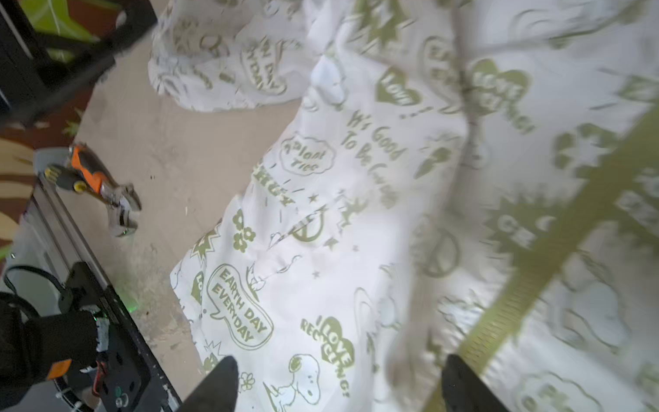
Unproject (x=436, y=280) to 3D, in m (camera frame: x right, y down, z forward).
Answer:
(0.070, 0.045, 0.189)

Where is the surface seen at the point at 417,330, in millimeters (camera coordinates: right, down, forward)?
(51, 68, 169)

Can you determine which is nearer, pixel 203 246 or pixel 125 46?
pixel 125 46

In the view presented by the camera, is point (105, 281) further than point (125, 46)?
Yes

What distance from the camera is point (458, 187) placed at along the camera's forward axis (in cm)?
19.3

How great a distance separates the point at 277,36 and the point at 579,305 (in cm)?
26.3

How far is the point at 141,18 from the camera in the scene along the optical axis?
0.554 feet

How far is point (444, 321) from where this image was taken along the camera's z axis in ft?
0.587

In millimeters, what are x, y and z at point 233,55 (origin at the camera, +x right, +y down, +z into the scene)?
(-82, -120, 253)

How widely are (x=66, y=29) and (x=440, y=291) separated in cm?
59.4

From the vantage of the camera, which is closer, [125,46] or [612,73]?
[612,73]

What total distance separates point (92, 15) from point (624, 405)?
0.689 m

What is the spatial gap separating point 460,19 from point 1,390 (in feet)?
1.568

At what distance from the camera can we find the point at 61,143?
496 millimetres

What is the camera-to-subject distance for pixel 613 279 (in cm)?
15.1

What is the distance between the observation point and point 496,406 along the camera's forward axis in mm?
71

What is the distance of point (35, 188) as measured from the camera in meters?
0.500

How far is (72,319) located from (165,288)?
11.6 cm

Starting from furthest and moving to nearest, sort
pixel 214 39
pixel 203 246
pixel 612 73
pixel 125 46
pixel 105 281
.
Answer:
pixel 105 281
pixel 203 246
pixel 214 39
pixel 125 46
pixel 612 73

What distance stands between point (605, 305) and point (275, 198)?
217mm

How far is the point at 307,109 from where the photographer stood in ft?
0.622

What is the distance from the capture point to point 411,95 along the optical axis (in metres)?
0.175

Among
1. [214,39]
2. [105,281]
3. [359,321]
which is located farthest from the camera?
[105,281]
